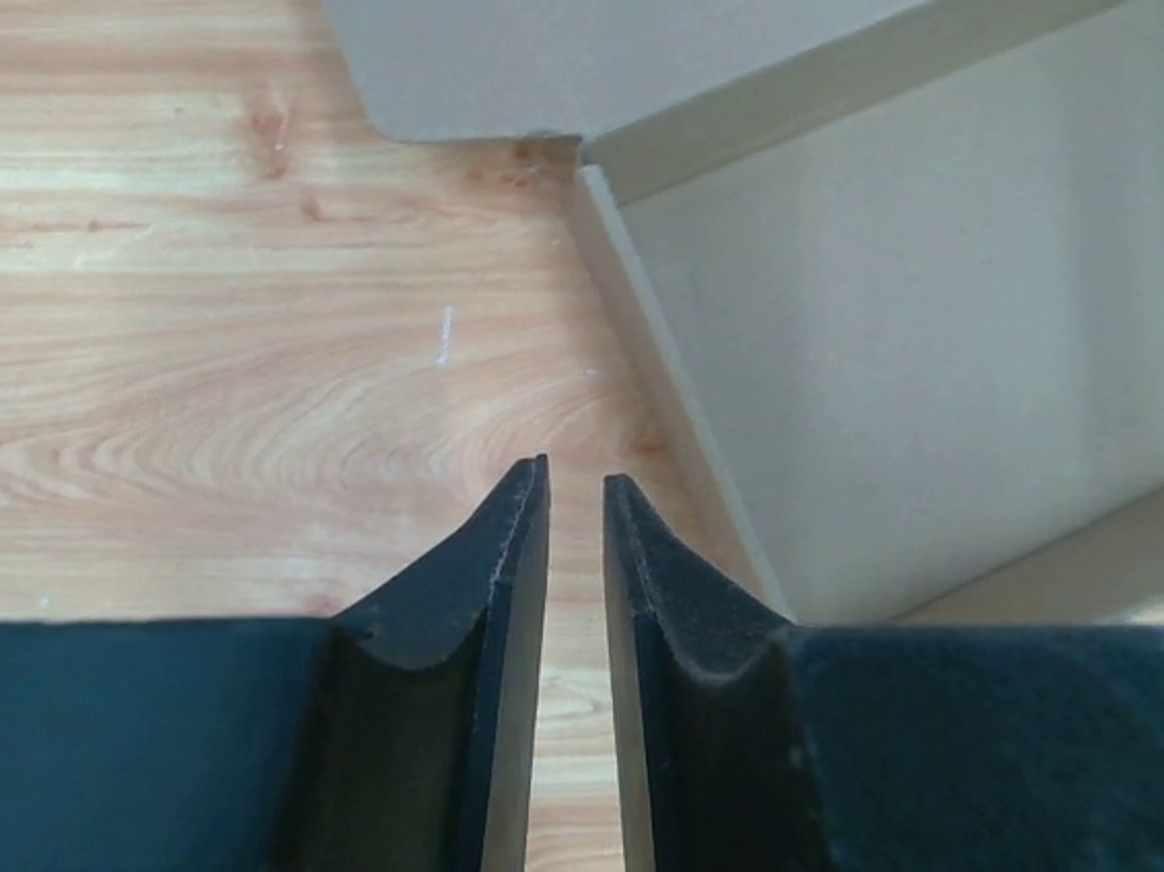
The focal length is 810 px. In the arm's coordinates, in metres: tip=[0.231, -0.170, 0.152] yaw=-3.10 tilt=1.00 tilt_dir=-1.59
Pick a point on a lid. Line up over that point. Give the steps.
Lid: pixel (496, 9)
Spot straight below the gripper: (542, 487)
Error right in the picture ≈ -0.022 m
Error up in the picture ≈ 0.170 m
Picture right, in the arm's axes = (cos(yaw), sin(yaw)) = (cos(-3.10), sin(-3.10)) = (-0.999, -0.042)
Picture up, in the arm's axes = (-sin(yaw), cos(yaw)) = (0.042, -0.999)
Move = error right × picture right + error up × picture up = -0.022 × (-0.999, -0.042) + 0.170 × (0.042, -0.999) = (0.029, -0.169) m
Goal = tip + move = (0.231, -0.170) + (0.029, -0.169) = (0.260, -0.339) m
Distance to move = √(0.029² + (-0.169)²) = 0.171 m
Lined up before the move (within 0.02 m)? 0.171 ≥ 0.02, so no
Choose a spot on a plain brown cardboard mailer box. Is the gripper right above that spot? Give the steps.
Plain brown cardboard mailer box: pixel (899, 130)
Spot straight below the gripper: (542, 487)
Error right in the picture ≈ 0.132 m
Error up in the picture ≈ 0.137 m
Picture right, in the arm's axes = (cos(yaw), sin(yaw)) = (cos(-3.10), sin(-3.10)) = (-0.999, -0.042)
Picture up, in the arm's axes = (-sin(yaw), cos(yaw)) = (0.042, -0.999)
Move = error right × picture right + error up × picture up = 0.132 × (-0.999, -0.042) + 0.137 × (0.042, -0.999) = (-0.126, -0.142) m
Goal = tip + move = (0.231, -0.170) + (-0.126, -0.142) = (0.105, -0.312) m
Distance to move = √((-0.126)² + (-0.142)²) = 0.190 m
Lined up (within 0.02 m)? 0.190 ≥ 0.02, so no
